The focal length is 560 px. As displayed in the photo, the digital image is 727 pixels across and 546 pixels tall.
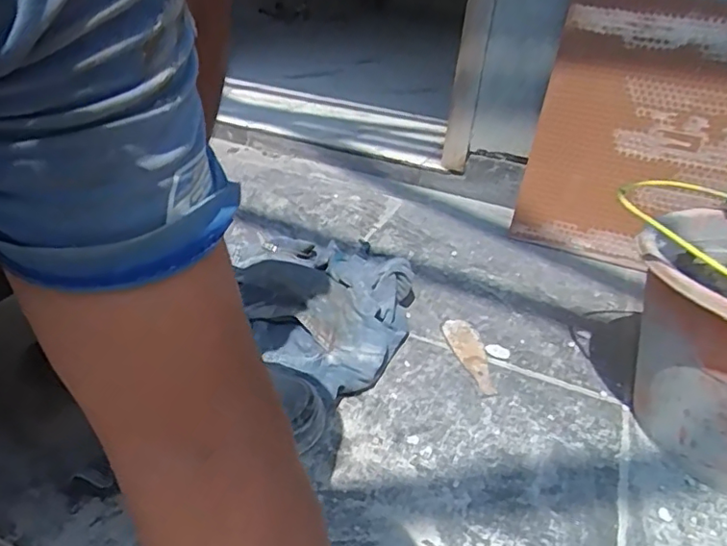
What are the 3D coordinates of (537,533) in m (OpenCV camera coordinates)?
(0.144, 0.216, 0.465)

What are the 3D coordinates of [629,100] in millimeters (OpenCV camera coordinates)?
(400, -260, 843)

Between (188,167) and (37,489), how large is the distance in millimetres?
388

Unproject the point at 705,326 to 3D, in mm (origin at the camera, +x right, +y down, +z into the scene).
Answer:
(274, 43, 450)

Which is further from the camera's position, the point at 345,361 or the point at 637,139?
the point at 637,139

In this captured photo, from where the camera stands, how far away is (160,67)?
7.44 inches

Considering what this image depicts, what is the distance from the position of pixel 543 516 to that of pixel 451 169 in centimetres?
72.5

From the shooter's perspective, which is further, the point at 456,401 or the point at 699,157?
the point at 699,157

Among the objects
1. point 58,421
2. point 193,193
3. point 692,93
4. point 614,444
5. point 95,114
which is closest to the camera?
point 95,114

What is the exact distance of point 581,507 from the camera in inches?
19.37

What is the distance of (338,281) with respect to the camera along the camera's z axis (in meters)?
0.68

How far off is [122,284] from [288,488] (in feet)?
0.41

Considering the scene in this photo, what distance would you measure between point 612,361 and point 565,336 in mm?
64

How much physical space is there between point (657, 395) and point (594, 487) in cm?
10.9

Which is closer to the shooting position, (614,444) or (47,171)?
(47,171)

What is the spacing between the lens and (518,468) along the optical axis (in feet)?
1.71

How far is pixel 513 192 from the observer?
1015 mm

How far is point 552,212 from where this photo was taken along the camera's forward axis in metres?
0.95

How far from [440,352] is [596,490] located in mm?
220

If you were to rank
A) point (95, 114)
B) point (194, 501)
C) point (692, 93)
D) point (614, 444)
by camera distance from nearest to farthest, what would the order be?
point (95, 114)
point (194, 501)
point (614, 444)
point (692, 93)

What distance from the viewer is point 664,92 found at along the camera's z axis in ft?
2.71

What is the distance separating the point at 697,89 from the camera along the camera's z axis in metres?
0.80

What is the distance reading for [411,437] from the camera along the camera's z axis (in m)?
0.54
